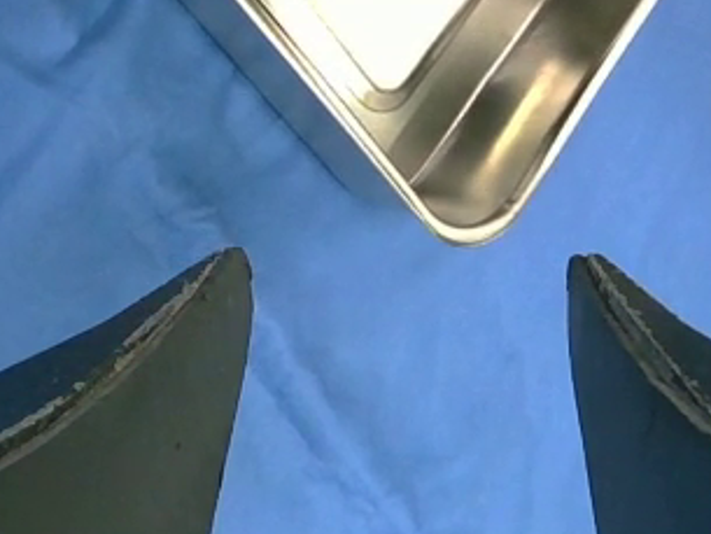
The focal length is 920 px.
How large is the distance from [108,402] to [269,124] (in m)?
0.197

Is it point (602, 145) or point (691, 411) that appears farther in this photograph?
point (602, 145)

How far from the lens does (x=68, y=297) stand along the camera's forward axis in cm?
25.3

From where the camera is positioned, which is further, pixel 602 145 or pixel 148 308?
pixel 602 145

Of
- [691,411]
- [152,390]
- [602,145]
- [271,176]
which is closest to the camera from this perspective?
[691,411]

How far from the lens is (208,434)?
12.9cm

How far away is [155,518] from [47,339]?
0.511ft

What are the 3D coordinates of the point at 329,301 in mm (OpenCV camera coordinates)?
(-8, 11, 308)

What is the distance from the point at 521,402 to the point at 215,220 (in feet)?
0.546

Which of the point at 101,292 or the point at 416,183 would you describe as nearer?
the point at 101,292

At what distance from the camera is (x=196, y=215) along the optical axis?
0.271m

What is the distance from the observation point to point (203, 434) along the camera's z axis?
0.126 meters

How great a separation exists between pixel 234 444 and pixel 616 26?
0.631ft

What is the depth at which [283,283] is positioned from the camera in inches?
11.60

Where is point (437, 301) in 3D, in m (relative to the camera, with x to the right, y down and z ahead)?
(0.030, 0.012, 0.339)

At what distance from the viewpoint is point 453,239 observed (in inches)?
10.92

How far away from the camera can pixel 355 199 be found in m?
0.306

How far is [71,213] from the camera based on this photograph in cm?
24.8

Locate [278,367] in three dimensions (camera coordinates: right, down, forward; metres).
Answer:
(-0.024, 0.031, 0.300)

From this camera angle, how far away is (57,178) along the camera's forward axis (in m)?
0.243

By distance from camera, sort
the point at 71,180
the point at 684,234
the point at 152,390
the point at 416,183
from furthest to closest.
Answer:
1. the point at 684,234
2. the point at 416,183
3. the point at 71,180
4. the point at 152,390

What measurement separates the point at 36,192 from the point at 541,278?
208 millimetres

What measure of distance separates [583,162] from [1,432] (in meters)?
0.327
